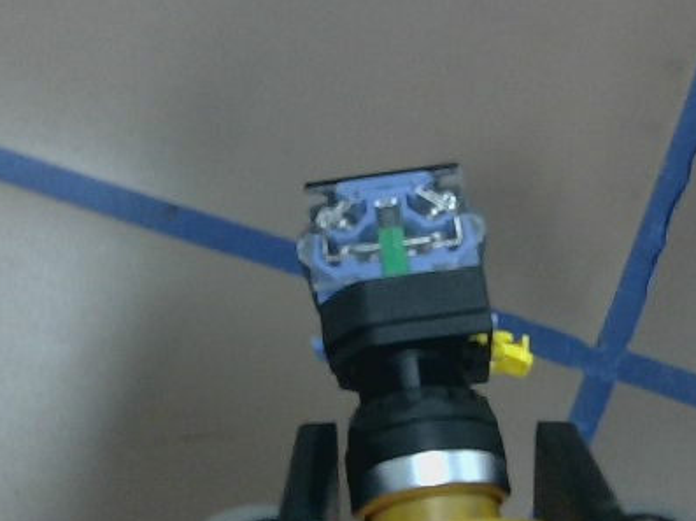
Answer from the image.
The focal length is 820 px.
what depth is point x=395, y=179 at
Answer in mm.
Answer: Close to 165 millimeters.
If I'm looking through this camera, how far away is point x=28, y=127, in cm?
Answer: About 24.0 centimeters from the camera.
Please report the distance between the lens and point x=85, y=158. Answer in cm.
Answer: The depth is 24.1 centimeters.
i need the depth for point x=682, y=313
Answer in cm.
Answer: 24.4 centimeters or so.
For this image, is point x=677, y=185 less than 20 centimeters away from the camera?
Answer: No
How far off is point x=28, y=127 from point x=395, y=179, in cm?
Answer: Roughly 12.8 centimeters in a straight line.
